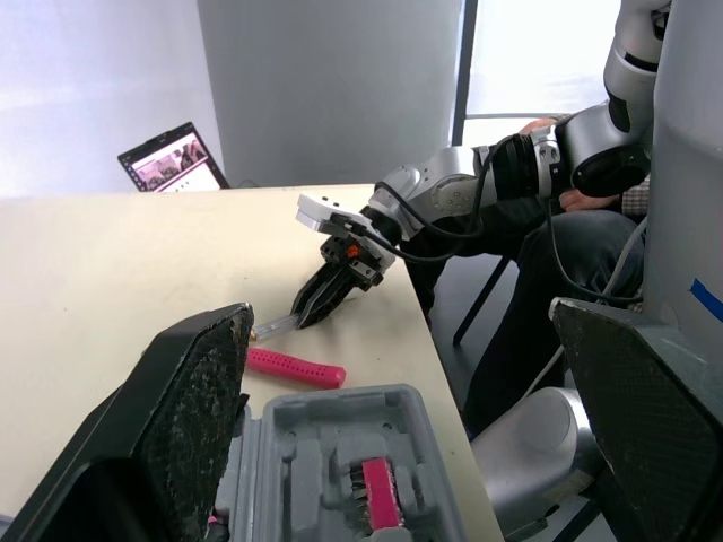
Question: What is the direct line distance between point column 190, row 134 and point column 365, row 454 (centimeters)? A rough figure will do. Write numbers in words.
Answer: ninety-seven centimetres

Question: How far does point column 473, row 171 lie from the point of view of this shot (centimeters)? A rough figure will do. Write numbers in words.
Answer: forty-one centimetres

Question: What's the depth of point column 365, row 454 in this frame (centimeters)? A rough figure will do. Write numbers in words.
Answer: twenty-nine centimetres

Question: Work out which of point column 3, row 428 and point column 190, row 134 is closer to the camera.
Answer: point column 3, row 428

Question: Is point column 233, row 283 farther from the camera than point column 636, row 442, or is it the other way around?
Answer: point column 233, row 283

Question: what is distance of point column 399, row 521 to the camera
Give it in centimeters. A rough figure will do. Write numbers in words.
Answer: twenty-five centimetres

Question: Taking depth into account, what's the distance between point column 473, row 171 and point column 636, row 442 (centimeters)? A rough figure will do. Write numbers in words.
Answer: thirty-six centimetres

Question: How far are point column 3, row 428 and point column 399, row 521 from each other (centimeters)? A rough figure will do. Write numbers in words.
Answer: thirty centimetres

